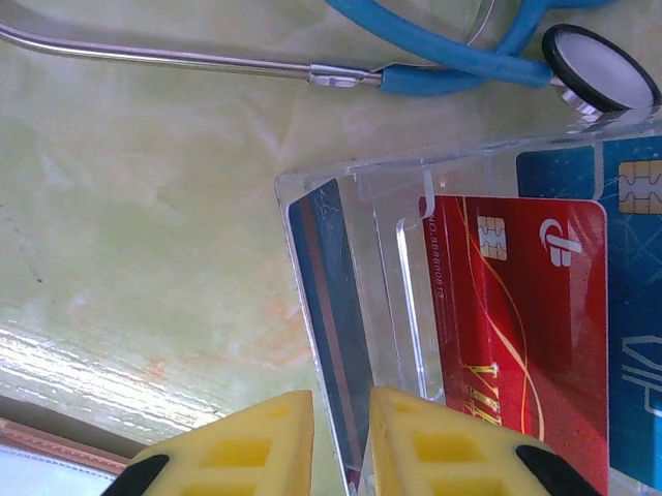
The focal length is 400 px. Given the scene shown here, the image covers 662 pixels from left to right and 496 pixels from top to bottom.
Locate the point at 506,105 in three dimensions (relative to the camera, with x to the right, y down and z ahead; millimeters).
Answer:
(64, -53, 149)

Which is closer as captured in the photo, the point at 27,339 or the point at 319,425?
the point at 27,339

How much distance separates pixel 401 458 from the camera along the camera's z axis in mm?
61

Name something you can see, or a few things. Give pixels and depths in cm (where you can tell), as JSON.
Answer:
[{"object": "red card", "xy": [517, 342], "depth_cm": 10.5}, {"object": "credit cards", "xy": [579, 258]}, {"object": "blue stethoscope", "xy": [449, 66], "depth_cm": 13.1}, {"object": "clear stand", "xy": [383, 207]}, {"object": "dark striped card", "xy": [330, 278]}, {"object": "blue card", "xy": [636, 342]}]

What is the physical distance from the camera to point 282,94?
13.1cm

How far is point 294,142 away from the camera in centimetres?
13.5

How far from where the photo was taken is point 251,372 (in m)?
0.150

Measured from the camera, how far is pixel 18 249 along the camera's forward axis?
124 mm

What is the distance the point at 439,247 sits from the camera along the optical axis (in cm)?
11.9

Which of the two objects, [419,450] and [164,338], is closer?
[419,450]

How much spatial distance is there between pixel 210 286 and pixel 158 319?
0.82 inches

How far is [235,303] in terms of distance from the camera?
0.143 m

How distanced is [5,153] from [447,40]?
13.8cm

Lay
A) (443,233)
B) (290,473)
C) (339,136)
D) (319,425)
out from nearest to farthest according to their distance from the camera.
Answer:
(290,473) → (443,233) → (339,136) → (319,425)

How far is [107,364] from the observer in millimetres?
138

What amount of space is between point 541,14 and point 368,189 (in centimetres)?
8.2

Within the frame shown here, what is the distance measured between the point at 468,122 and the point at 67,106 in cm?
13.2

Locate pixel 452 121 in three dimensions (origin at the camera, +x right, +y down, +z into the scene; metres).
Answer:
(0.043, -0.046, 0.145)
